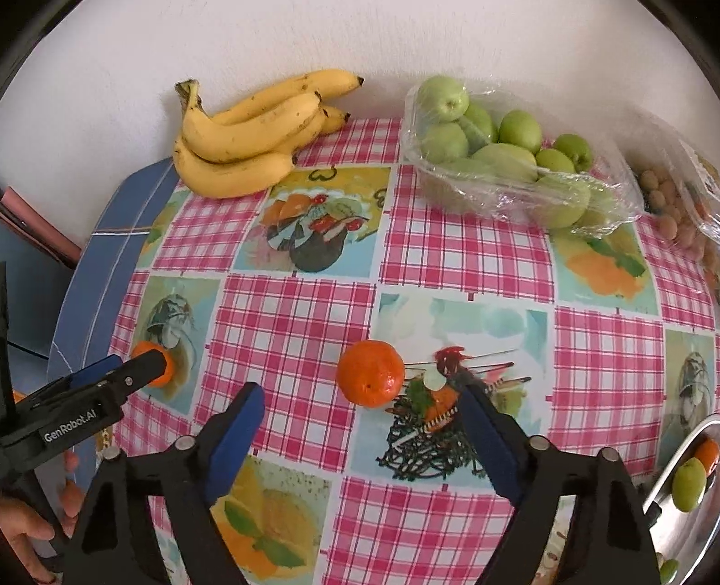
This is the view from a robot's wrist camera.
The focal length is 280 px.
| the tablecloth near (470, 253) camera range | 18.2 cm |
| more distant of the point at (469, 539) / the point at (329, 118) | The point at (329, 118) |
| estimated depth of the point at (535, 206) | 14.9 cm |
| viewer distance to the point at (470, 458) | 13.4 cm |
| range the point at (470, 458) to the tablecloth near (470, 253) | 13.4 cm |
| nearest to cam (the point at (411, 389)|the point at (190, 347)) | The point at (411, 389) |
